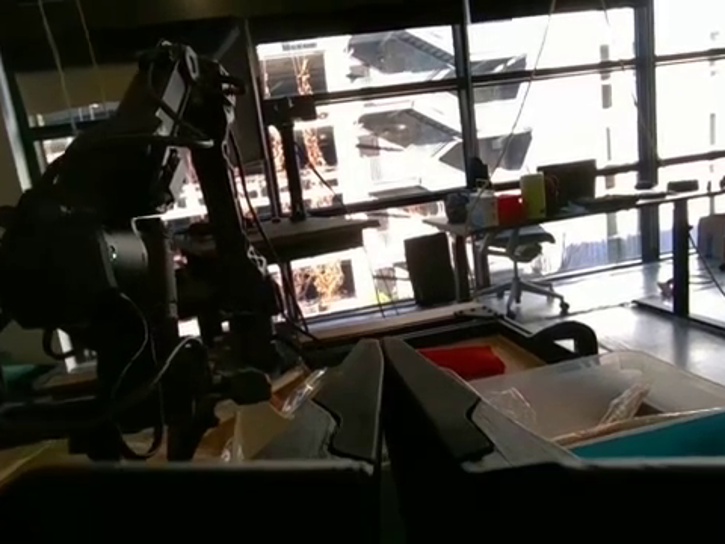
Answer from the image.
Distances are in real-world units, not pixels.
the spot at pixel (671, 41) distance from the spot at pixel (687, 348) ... 255 cm
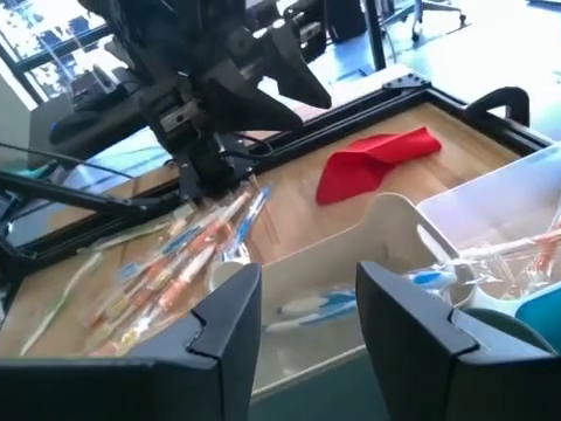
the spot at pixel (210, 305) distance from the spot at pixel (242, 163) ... 53 cm
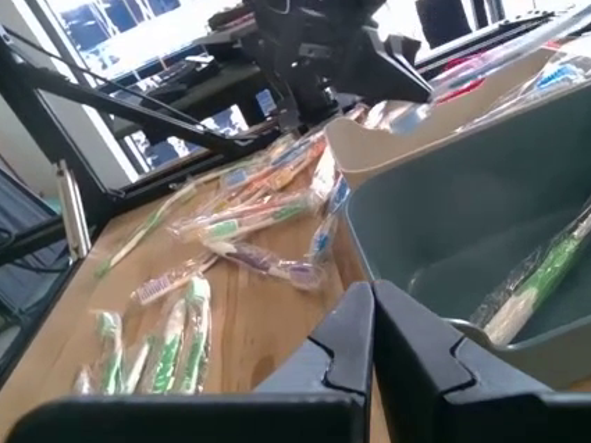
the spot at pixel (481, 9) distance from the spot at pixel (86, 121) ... 286 cm
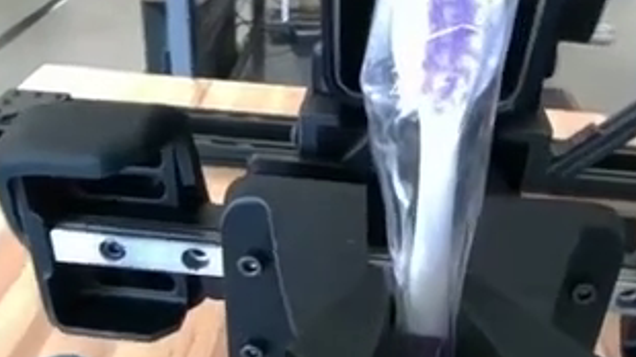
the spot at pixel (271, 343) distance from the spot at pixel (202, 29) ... 172 cm
